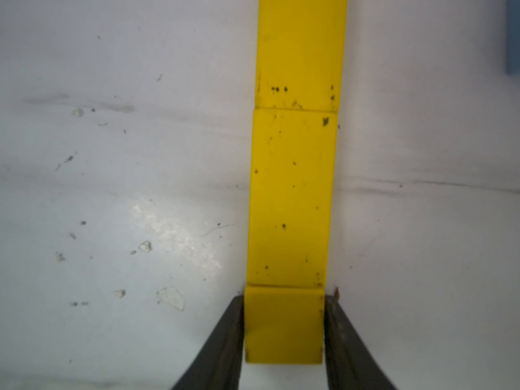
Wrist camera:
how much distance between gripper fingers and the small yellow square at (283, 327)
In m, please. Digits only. 0.013
